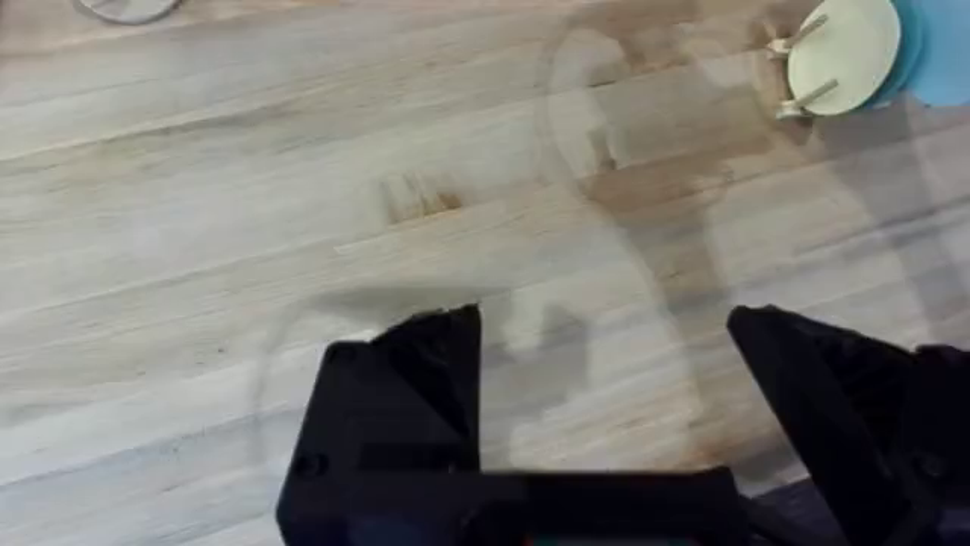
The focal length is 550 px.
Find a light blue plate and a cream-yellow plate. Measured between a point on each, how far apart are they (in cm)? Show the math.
Light blue plate: at (937, 84), depth ≈ 50.8 cm
Cream-yellow plate: at (846, 52), depth ≈ 53.2 cm
Offset in the image plane ≈ 7.8 cm
Depth offset = 53.2 - 50.8 = 2.4 cm
Distance = √(offset in the image plane² + depth offset²) = √(7.8² + 2.4²) = 8.2 cm
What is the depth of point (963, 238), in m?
0.618
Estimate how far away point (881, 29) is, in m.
0.499
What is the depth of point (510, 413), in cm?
53.3
